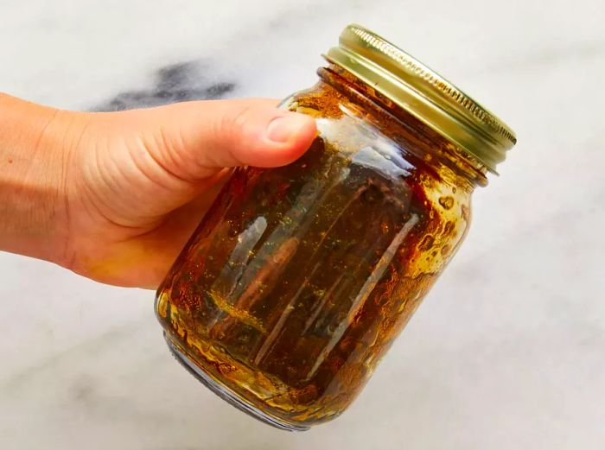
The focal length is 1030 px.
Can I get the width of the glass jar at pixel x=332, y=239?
7.8 cm.
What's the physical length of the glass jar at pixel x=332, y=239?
13.3 cm.
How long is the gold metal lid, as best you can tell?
6.7 cm.
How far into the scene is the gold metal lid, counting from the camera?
34.1 cm.
